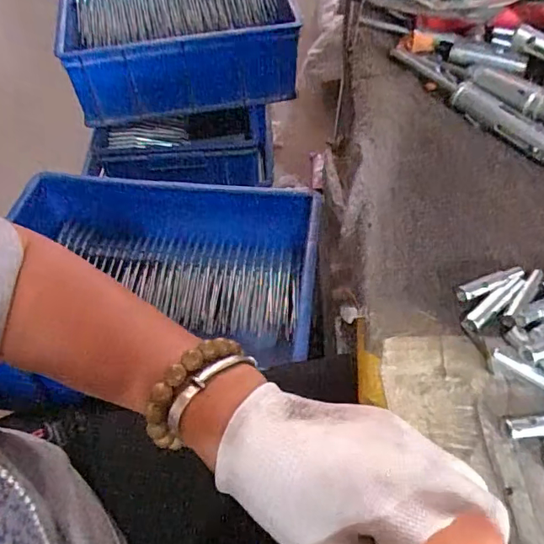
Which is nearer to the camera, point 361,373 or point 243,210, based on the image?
point 361,373

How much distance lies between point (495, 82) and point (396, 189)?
0.147 metres

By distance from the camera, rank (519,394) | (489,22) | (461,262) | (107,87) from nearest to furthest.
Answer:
(519,394), (461,262), (489,22), (107,87)

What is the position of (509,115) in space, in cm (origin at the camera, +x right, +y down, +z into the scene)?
(20.5, -13.5, 44.4)

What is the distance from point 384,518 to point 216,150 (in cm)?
77.9

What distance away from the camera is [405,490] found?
0.692 feet

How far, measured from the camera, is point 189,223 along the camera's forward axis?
693mm

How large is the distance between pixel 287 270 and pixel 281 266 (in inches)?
0.40

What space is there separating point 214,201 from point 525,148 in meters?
0.382

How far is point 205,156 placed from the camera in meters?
0.909

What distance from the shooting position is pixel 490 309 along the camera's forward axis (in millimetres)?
335

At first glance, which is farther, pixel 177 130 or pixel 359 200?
pixel 177 130

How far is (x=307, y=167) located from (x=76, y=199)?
71.1cm

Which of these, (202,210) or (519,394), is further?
(202,210)

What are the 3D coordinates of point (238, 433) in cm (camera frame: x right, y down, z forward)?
(-1.6, 7.9, 24.1)

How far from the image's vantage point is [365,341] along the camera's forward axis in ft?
1.077

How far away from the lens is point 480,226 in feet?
1.313

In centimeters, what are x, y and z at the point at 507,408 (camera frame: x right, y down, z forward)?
(14.4, 8.3, 30.8)

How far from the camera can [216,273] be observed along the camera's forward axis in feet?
2.343

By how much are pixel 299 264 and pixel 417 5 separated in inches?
13.03

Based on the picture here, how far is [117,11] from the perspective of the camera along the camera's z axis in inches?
35.83

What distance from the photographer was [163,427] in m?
0.272

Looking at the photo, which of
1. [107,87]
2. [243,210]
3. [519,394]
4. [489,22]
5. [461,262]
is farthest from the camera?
[107,87]
